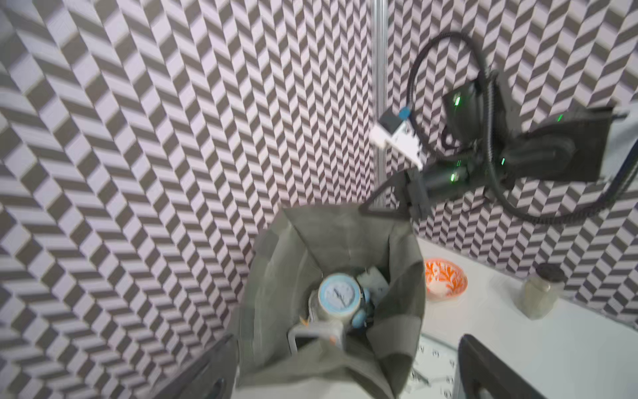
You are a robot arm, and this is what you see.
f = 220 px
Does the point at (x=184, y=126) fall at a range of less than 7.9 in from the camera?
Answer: No
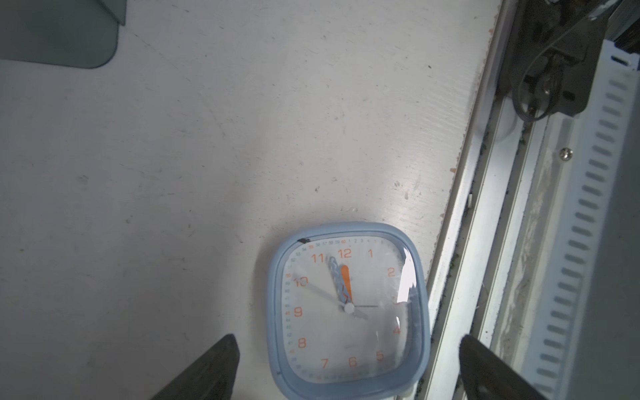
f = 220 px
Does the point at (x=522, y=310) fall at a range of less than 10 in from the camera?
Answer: Yes
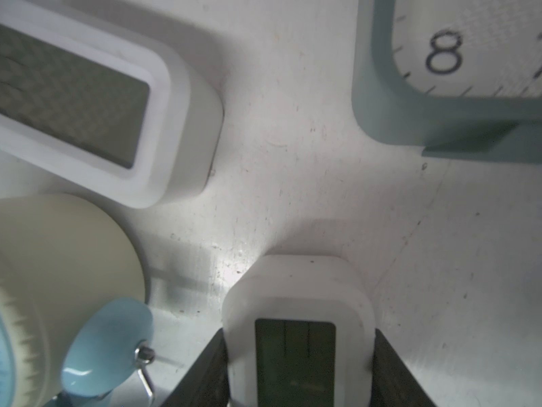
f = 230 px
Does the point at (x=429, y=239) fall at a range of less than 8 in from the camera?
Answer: Yes
